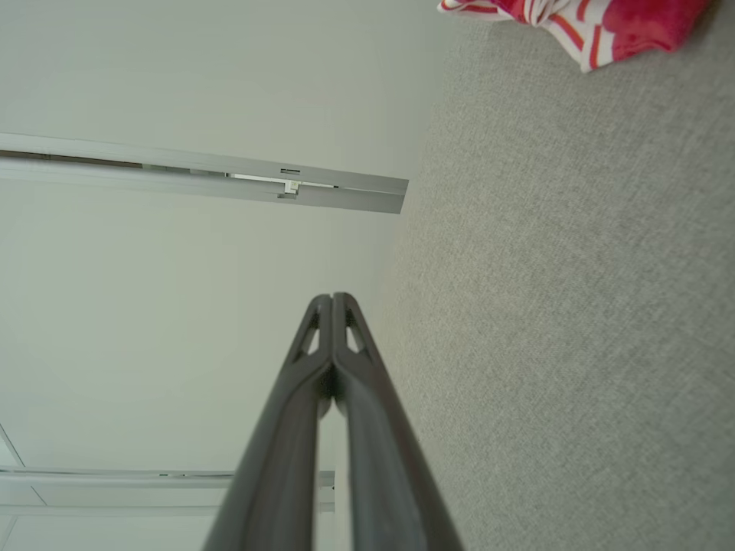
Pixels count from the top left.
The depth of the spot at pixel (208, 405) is 1018 mm.
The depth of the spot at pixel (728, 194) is 126 mm.
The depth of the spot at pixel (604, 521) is 159 mm.
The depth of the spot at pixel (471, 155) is 273 mm.
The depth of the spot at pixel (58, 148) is 588 mm.
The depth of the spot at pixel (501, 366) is 222 mm.
